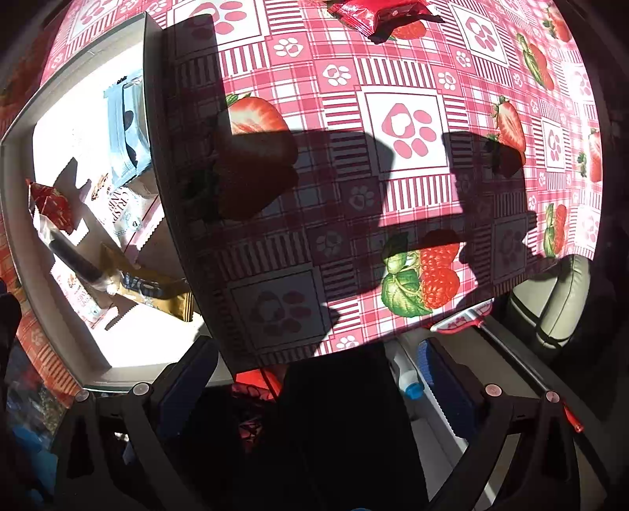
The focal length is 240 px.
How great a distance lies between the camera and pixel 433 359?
0.304 feet

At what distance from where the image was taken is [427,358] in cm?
9.9

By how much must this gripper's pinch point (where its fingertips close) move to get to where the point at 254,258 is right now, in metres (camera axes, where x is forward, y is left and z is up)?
(0.041, 0.046, 0.043)

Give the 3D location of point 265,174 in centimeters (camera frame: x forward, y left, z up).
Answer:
(15.0, 3.4, 6.1)

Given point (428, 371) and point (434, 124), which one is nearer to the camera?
point (428, 371)

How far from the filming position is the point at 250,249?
16.7cm

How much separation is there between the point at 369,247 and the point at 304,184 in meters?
0.068

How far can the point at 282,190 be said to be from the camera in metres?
0.156

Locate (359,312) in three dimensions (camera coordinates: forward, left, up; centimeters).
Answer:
(20.2, -3.6, -3.8)

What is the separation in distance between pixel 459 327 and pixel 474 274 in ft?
2.090

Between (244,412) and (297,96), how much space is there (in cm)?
67.9

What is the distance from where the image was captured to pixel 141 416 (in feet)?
0.160

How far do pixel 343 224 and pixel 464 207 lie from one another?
11.4 centimetres

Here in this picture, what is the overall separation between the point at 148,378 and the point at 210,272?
5.22 inches

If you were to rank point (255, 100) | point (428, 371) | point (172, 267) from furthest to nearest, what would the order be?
point (172, 267) → point (255, 100) → point (428, 371)

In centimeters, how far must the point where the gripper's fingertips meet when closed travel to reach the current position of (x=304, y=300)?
6.3

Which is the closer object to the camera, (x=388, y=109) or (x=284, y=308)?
(x=388, y=109)

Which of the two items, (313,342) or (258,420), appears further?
(258,420)

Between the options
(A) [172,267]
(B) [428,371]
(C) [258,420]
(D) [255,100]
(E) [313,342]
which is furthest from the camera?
(C) [258,420]

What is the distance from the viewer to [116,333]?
0.170 m

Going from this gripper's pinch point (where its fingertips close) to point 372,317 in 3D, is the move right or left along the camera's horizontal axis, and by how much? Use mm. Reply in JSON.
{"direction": "right", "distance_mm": 48}

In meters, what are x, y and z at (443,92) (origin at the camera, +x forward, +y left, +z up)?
(0.141, -0.104, 0.145)

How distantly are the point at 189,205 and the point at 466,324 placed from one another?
2.818 feet

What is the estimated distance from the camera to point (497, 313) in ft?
2.762

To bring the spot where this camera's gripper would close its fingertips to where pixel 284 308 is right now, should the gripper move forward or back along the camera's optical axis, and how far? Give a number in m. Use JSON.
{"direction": "forward", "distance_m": 0.060}

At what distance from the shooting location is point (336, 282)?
18.8 cm

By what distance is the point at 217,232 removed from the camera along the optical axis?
159 mm
